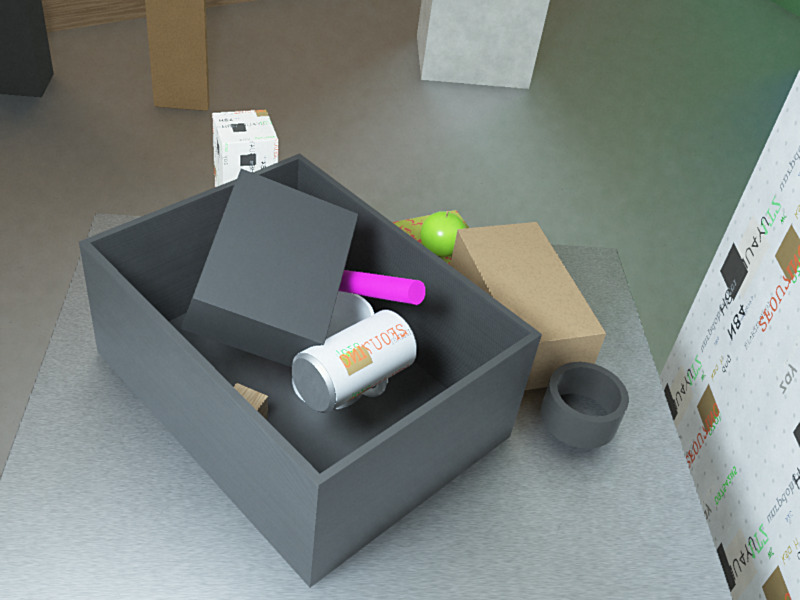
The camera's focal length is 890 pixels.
Question: Which one is farther, camera-wise: the can located at (354, 361) or point (712, 135)?
Answer: The more distant is point (712, 135).

Question: Quick one: depth of the box located at (272, 270)? [mm]
Answer: Close to 898 mm.

Question: please estimate depth for point (319, 389)
[mm]
Answer: About 873 mm from the camera.

Question: What distance separates point (495, 263) from the camera? [mm]
Answer: 1131 mm.

Question: which one is more distant point (555, 405) or point (388, 14)
Answer: The more distant is point (388, 14).

